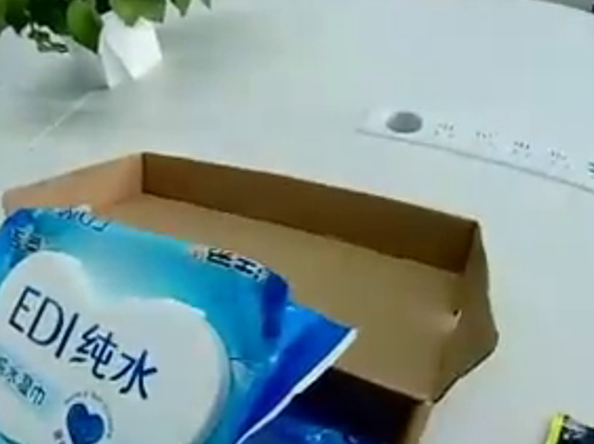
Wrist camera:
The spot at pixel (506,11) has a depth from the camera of 69.8 centimeters.
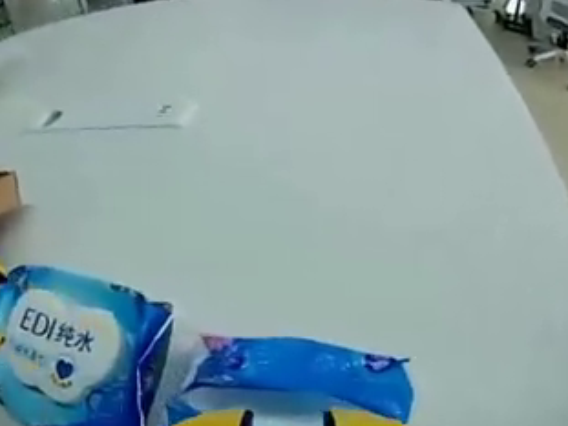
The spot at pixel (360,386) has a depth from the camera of 18.6 centimeters.
